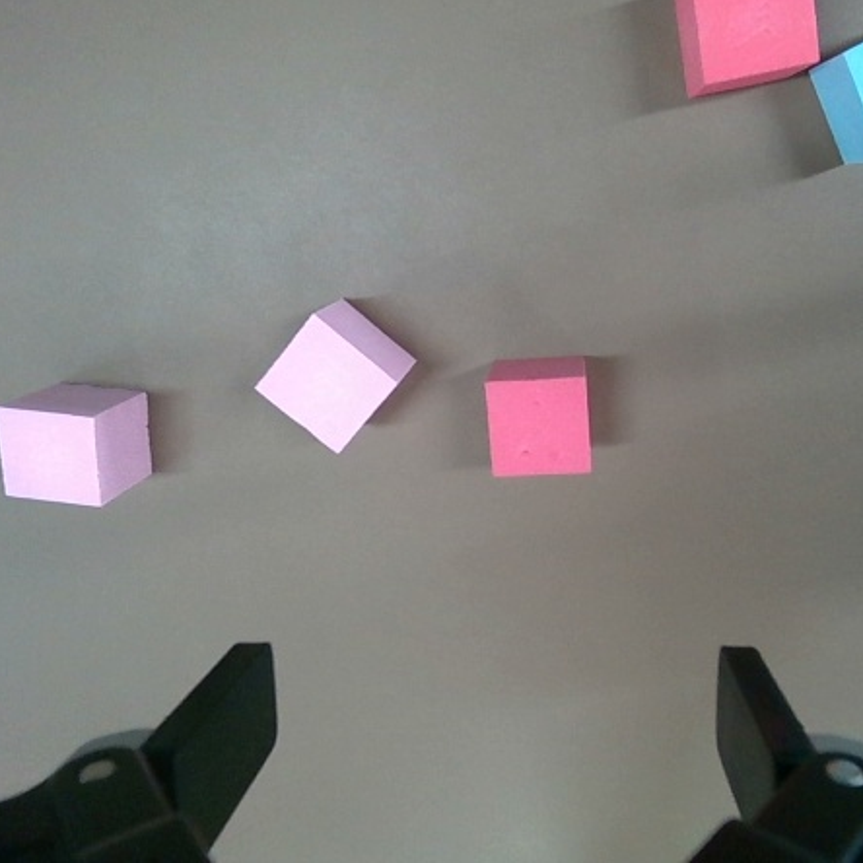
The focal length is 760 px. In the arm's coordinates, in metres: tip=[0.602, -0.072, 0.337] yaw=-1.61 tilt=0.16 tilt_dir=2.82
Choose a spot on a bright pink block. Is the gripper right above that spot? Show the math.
Bright pink block: pixel (539, 395)
Going straight down, the gripper lands at: (545, 396)
Offset right in the image ~ -0.004 m
Offset up in the image ~ 0.001 m
Image right, in the arm's axes = (cos(yaw), sin(yaw)) = (cos(-1.61), sin(-1.61)) = (-0.039, -0.999)
Image up, in the arm's axes = (-sin(yaw), cos(yaw)) = (0.999, -0.039)
Move = offset right * image right + offset up * image up = -0.004 * (-0.039, -0.999) + 0.001 * (0.999, -0.039) = (0.001, 0.004) m
Target = tip + move = (0.602, -0.072) + (0.001, 0.004) = (0.603, -0.068) m
Length of the move = sqrt(0.001**2 + 0.004**2) = 0.004 m
Lined up (within 0.02 m)? 0.004 < 0.02, so yes
